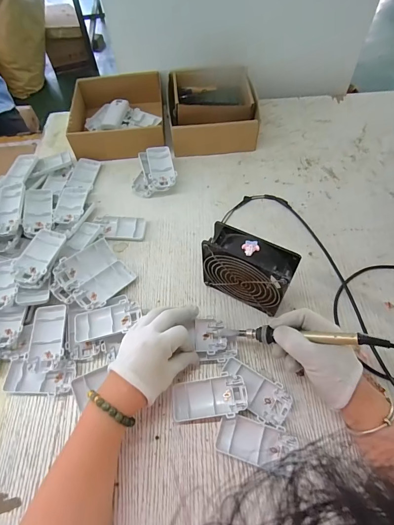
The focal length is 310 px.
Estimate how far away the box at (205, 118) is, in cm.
66.8
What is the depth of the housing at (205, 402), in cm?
39.9
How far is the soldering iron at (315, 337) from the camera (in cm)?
38.4
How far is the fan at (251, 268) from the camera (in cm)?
43.8
